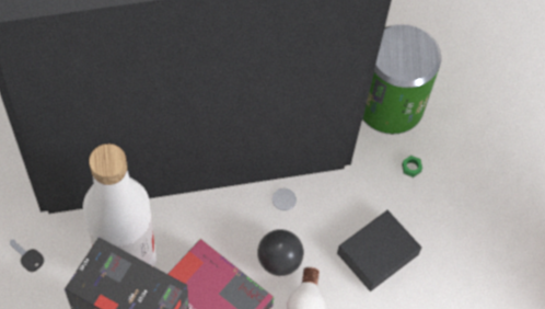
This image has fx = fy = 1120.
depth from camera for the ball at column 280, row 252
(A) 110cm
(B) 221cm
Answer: (A) 110cm
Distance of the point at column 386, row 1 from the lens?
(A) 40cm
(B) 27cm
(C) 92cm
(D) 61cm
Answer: (C) 92cm
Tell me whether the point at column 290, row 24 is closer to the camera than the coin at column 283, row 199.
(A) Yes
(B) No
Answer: (A) Yes
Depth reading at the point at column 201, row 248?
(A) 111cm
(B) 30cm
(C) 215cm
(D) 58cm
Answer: (A) 111cm
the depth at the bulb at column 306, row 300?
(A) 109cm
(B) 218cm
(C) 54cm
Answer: (A) 109cm
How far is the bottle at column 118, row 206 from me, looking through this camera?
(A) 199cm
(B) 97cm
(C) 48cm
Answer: (B) 97cm
